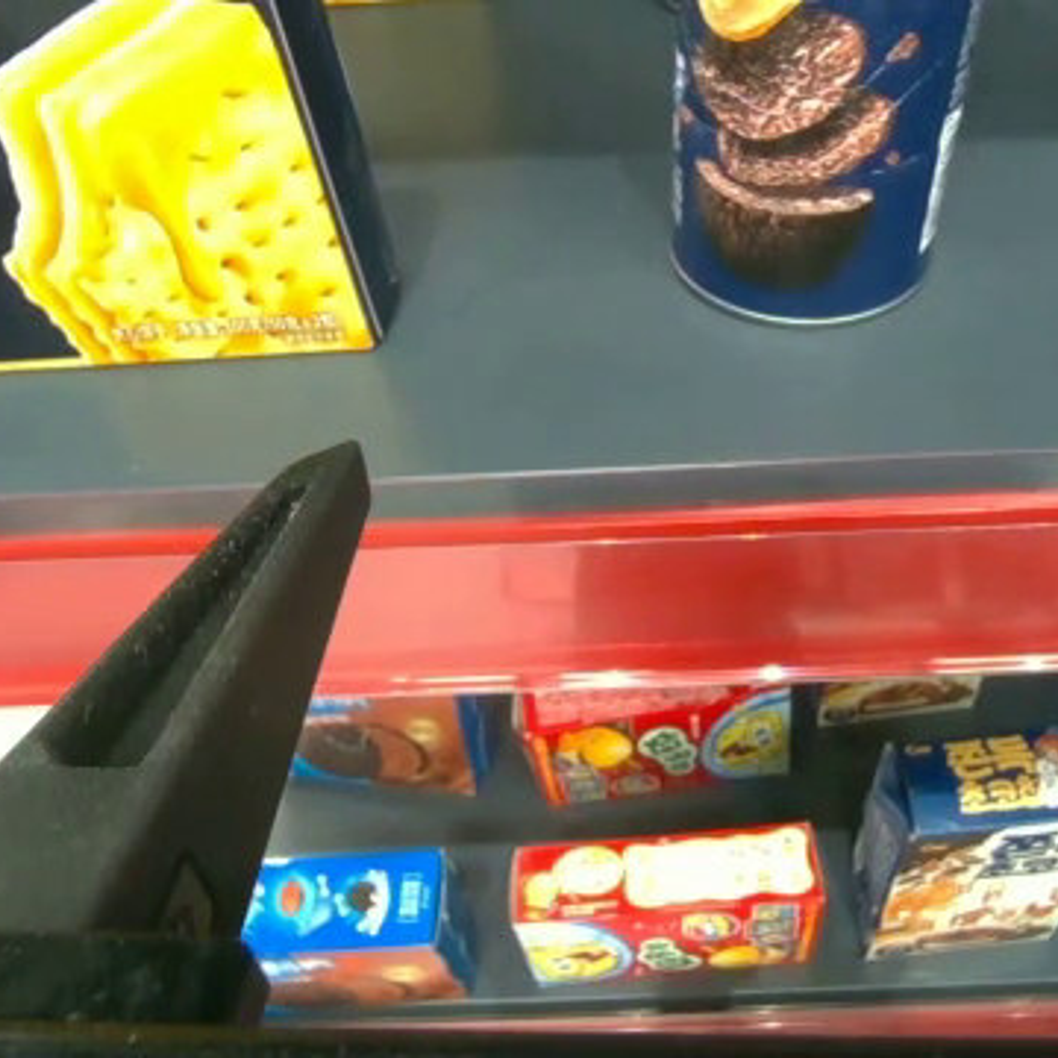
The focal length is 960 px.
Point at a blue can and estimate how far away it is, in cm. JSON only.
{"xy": [818, 77], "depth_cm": 19.6}
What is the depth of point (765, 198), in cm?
21.7
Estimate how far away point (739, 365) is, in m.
0.232
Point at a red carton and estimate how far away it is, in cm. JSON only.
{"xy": [686, 900], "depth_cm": 41.2}
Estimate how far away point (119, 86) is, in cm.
19.1
